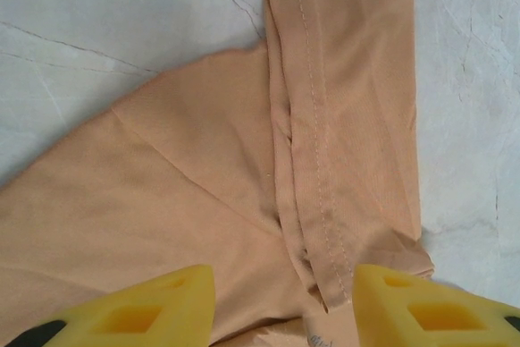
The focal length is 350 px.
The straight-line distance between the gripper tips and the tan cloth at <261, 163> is 7 cm.
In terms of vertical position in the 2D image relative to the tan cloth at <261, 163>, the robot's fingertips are further down.
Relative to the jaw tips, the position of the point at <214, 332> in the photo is lower.
